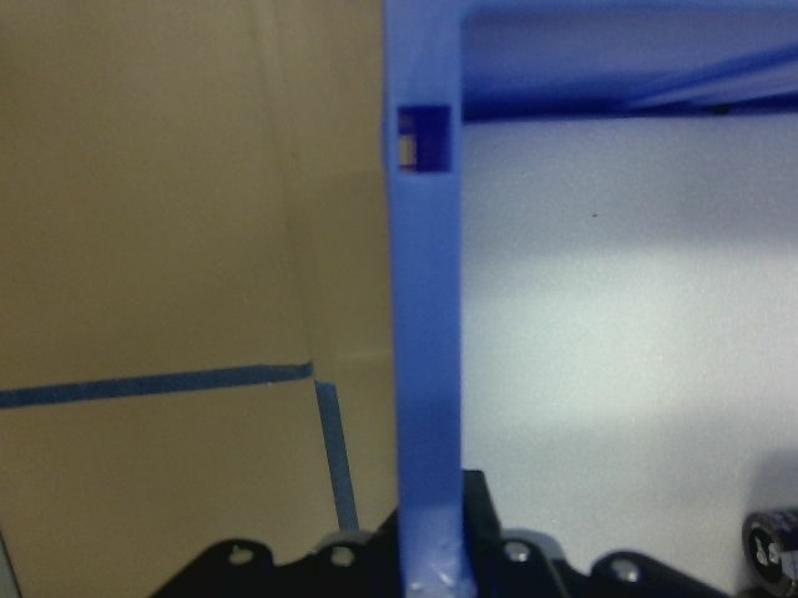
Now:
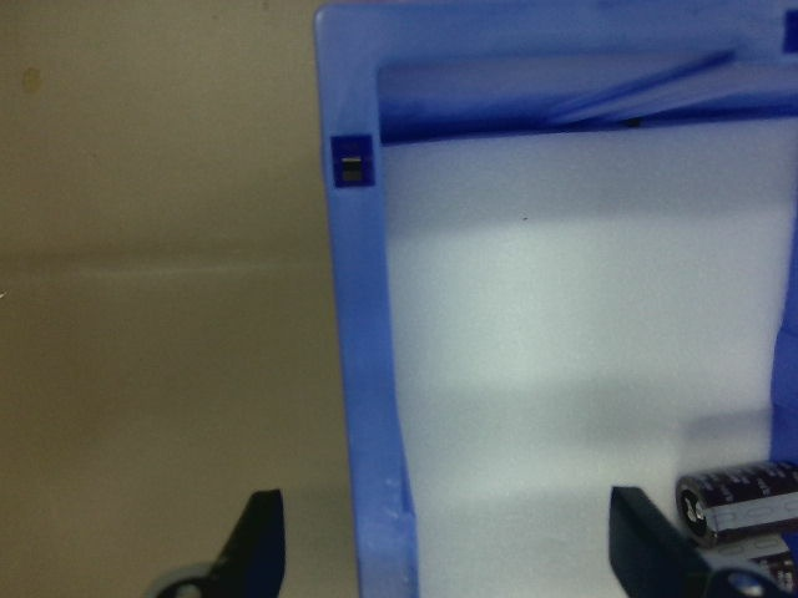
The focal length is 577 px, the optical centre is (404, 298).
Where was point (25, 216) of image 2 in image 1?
out of view
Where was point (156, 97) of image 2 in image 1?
out of view
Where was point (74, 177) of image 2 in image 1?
out of view
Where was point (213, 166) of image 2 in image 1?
out of view
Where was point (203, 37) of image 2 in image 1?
out of view
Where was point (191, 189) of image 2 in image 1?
out of view
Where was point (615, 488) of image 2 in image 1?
on the gripper
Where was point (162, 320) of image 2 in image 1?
out of view
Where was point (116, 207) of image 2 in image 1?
out of view
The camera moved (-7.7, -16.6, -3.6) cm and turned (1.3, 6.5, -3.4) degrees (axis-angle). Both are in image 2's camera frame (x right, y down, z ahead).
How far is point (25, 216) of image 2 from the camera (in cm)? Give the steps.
Match in image 1: out of view, so can't triangulate
Depth by eye ≈ 22.3 cm
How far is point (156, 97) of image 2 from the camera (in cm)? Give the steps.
Match in image 1: out of view, so can't triangulate
Depth by eye ≈ 22.0 cm
